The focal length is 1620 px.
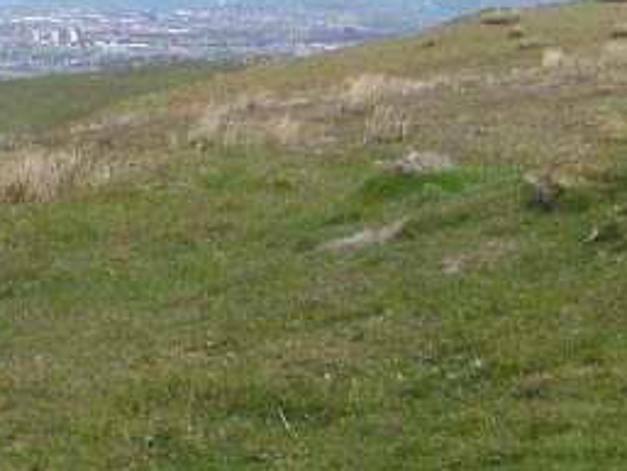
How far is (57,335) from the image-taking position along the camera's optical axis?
15452 mm

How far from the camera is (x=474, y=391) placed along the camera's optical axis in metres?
11.5

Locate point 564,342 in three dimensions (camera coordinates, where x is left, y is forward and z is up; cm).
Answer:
(-188, 1210, -80)

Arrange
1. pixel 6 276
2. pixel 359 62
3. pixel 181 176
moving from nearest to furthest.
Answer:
pixel 6 276
pixel 181 176
pixel 359 62

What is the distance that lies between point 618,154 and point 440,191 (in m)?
2.48

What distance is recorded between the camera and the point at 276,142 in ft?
89.5

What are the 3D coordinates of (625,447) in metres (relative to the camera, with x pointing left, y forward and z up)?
(-1.92, 9.94, -1.30)

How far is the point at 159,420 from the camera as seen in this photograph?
39.2 ft

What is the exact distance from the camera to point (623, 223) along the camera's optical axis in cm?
1494

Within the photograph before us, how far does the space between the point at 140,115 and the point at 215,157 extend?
1426cm

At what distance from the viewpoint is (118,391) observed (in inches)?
503

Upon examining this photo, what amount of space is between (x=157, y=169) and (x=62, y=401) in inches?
475

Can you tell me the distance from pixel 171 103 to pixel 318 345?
3175cm

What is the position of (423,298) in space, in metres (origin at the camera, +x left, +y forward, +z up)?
(-0.96, 14.13, -0.55)

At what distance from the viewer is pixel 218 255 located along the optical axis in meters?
18.9

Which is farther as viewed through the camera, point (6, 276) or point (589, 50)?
point (589, 50)

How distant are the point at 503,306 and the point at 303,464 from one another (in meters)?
3.43

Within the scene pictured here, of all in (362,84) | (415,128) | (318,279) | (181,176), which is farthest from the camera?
(362,84)

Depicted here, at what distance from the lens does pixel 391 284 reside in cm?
1487

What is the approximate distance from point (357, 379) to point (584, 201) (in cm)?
520

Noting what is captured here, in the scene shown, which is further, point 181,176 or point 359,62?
point 359,62

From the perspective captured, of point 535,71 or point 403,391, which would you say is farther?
point 535,71

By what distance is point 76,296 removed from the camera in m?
17.6
